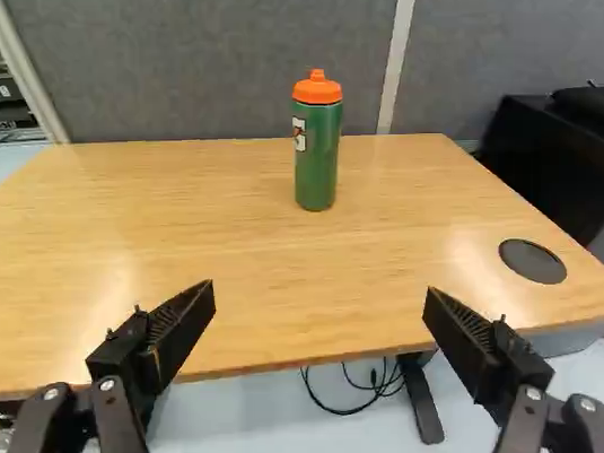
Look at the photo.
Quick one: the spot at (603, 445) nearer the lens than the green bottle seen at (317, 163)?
Yes.
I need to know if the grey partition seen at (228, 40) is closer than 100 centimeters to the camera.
Yes.
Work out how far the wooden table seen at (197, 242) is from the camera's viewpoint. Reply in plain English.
42.4 centimeters from the camera.
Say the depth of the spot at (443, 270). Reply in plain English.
Somewhere near 37.4 centimeters.
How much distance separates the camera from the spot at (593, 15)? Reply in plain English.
Maybe 62.7 centimeters.
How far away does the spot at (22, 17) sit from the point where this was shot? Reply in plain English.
55.0 centimeters from the camera.
